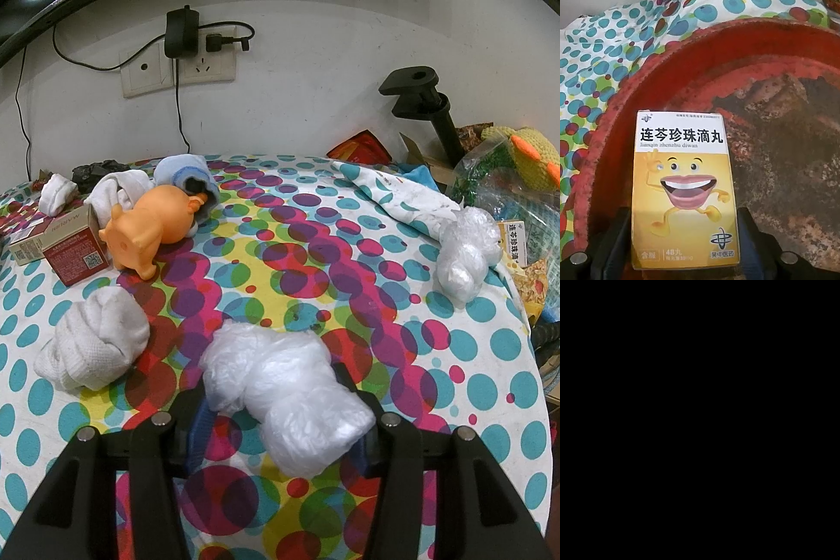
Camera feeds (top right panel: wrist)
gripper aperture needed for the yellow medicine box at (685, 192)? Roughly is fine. 51 mm.
